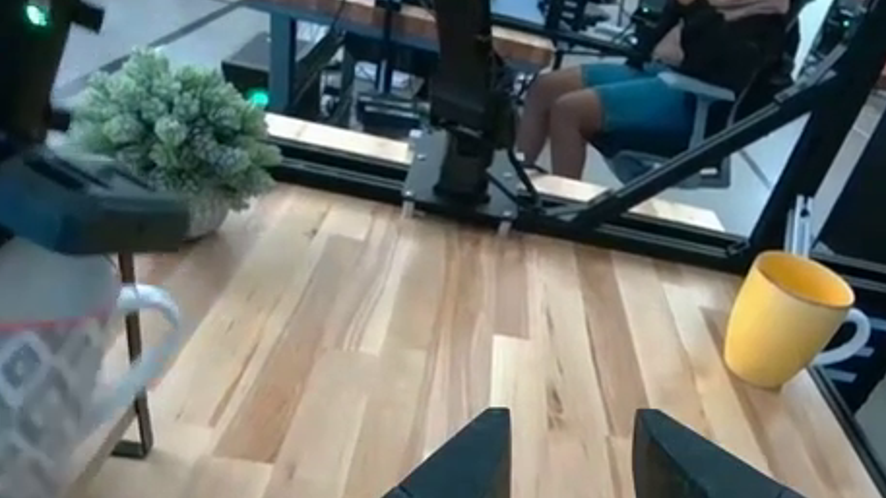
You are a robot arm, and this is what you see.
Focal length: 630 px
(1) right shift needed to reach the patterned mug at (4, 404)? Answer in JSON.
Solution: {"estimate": false}
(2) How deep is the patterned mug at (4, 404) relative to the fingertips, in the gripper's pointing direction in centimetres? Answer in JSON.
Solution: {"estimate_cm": 10}
